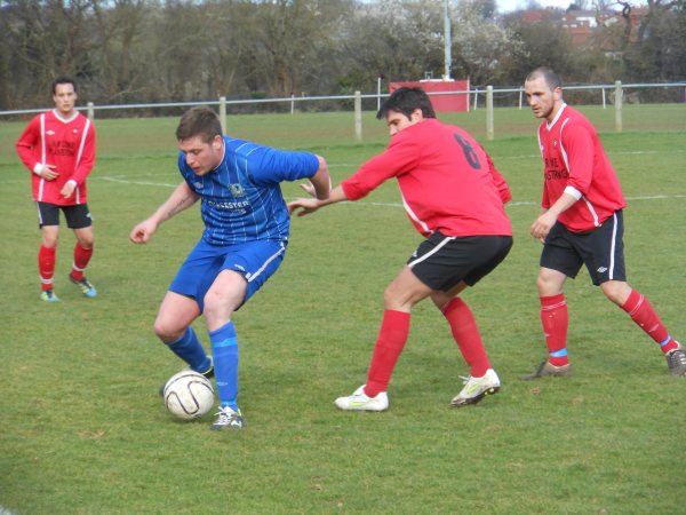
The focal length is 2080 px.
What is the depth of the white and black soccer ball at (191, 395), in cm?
1091.4
